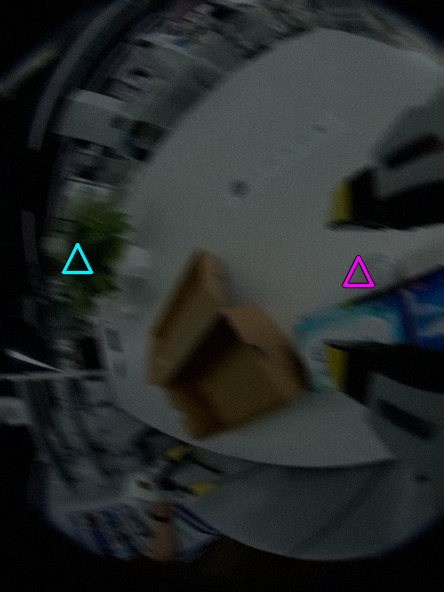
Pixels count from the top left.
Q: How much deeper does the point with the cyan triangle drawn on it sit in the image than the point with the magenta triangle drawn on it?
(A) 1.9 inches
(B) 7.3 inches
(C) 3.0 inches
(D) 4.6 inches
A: (B) 7.3 inches
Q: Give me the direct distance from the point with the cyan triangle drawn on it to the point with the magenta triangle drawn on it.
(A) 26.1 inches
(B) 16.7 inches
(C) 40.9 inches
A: (A) 26.1 inches
